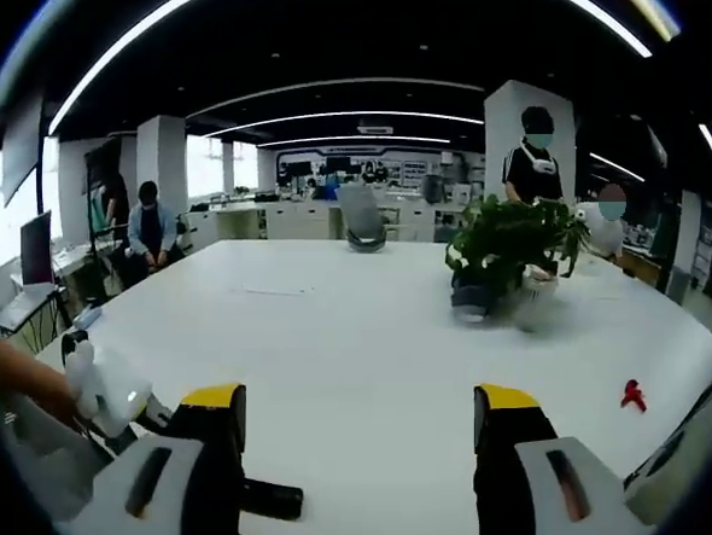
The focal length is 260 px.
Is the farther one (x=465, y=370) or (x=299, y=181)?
(x=299, y=181)

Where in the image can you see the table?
(338,345)

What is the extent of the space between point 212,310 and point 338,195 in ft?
4.345

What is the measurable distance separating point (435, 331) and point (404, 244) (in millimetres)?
720

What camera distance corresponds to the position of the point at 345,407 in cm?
32.2

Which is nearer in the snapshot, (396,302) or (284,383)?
(284,383)

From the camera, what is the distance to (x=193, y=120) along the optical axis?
3753 millimetres

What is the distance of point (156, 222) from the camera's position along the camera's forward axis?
1.716 meters

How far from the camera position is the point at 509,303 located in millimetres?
603

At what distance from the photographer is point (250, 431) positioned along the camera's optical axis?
10.50 inches

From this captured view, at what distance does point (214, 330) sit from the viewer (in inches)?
19.26

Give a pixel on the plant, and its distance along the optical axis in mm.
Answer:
[507,249], 509 mm

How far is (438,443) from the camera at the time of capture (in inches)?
10.03

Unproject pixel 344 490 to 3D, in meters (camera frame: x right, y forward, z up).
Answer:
(-0.014, 0.198, -0.243)

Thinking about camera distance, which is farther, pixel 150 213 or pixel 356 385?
pixel 150 213

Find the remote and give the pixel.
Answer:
[272, 499]

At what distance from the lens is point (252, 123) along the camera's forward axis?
451.5cm

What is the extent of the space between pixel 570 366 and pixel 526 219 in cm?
34.1

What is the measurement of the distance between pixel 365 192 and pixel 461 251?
4.493ft

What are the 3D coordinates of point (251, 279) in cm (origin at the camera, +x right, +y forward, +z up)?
(-33.5, 76.9, -3.8)
